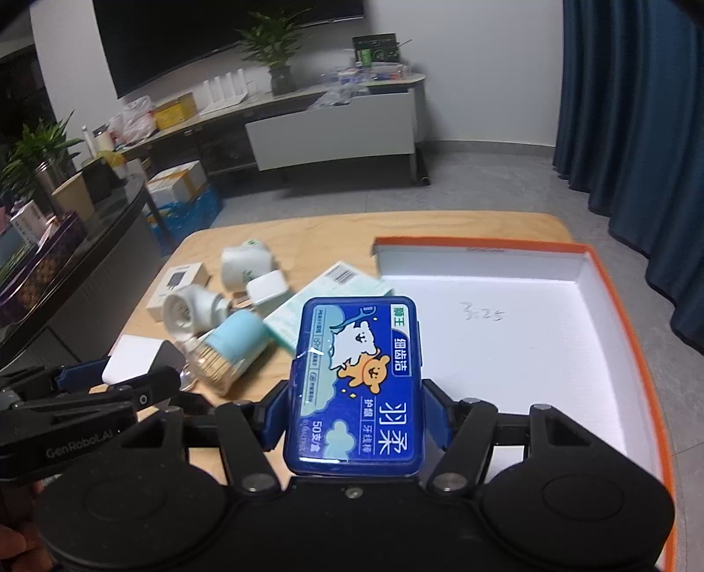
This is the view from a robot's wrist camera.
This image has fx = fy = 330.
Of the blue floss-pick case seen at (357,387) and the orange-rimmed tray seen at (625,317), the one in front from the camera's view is the blue floss-pick case.
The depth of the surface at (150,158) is 123.2 centimeters.
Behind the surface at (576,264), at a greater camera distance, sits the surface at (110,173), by 33.8 centimeters.
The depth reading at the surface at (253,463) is 6.3 centimeters.
